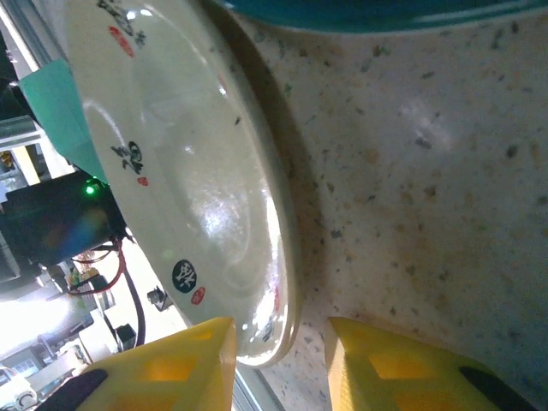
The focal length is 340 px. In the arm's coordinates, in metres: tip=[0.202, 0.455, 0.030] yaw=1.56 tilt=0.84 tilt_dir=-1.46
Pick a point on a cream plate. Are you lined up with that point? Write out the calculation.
Cream plate: at (185, 147)
Going straight down, the gripper lands at: (289, 326)
Offset right in the image: about -0.071 m
Offset up in the image: about 0.030 m
Image right, in the arm's axes = (cos(yaw), sin(yaw)) = (cos(1.56), sin(1.56)) = (0.011, 1.000)
Image up, in the arm's axes = (-sin(yaw), cos(yaw)) = (-1.000, 0.011)
Move = offset right * image right + offset up * image up = -0.071 * (0.011, 1.000) + 0.030 * (-1.000, 0.011) = (-0.031, -0.071) m
New position = tip + move = (0.202, 0.455) + (-0.031, -0.071) = (0.171, 0.384) m
Length of the move = sqrt((-0.031)^2 + (-0.071)^2) = 0.077 m
Lined up (within 0.02 m)? 0.077 >= 0.02, so no
